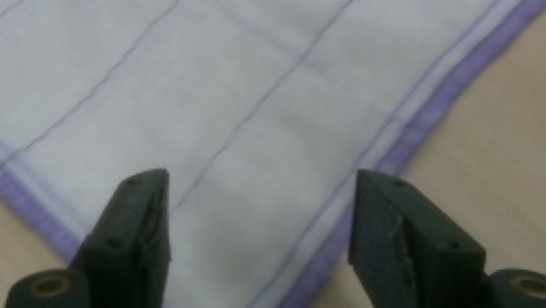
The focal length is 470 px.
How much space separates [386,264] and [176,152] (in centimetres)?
7.1

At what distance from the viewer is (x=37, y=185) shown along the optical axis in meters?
0.13

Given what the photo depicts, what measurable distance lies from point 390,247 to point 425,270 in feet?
0.04

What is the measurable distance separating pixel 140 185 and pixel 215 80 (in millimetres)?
63

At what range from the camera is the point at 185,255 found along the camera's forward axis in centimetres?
12.4

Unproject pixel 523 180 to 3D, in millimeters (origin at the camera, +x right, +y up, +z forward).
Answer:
(69, -8, 138)

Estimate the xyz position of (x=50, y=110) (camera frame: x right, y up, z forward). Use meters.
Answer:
(-0.069, 0.014, 0.138)

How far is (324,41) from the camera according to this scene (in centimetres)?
15.2

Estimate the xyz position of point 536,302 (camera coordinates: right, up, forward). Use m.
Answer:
(0.035, -0.020, 0.066)

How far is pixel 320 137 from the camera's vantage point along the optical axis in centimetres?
13.9

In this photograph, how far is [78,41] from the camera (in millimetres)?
148

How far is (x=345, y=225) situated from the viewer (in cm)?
13.0

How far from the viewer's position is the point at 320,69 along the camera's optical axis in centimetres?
14.8

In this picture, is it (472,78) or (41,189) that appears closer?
(41,189)

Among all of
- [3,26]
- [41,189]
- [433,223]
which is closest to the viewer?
[433,223]

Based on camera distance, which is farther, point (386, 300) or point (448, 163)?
point (448, 163)

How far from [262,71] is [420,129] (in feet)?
0.16

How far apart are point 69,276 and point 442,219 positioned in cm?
6.1

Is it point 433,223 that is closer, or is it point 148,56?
point 433,223

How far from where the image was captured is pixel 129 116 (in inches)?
5.46

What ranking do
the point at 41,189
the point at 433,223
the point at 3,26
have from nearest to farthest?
the point at 433,223 < the point at 41,189 < the point at 3,26

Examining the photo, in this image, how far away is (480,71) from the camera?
151 millimetres

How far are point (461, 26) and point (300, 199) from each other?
0.257 ft
